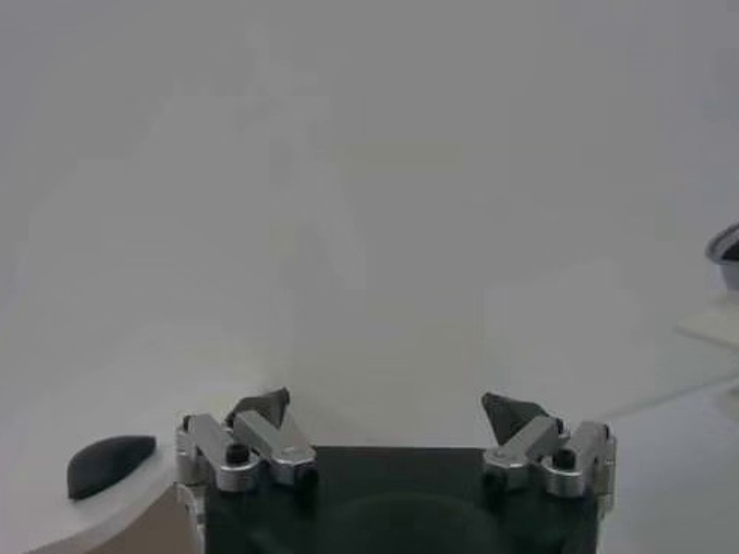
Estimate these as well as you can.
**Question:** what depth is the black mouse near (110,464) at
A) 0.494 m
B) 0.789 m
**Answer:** A)

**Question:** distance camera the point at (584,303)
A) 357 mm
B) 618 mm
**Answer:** B)

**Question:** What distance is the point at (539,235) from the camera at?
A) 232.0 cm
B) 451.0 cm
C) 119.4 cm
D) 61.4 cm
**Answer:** D)

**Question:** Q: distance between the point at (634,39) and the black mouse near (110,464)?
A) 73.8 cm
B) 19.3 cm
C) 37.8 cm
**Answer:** A)

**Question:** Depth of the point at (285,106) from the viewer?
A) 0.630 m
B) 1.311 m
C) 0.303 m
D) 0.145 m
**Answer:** A)

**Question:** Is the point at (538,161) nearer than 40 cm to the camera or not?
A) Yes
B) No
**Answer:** B)

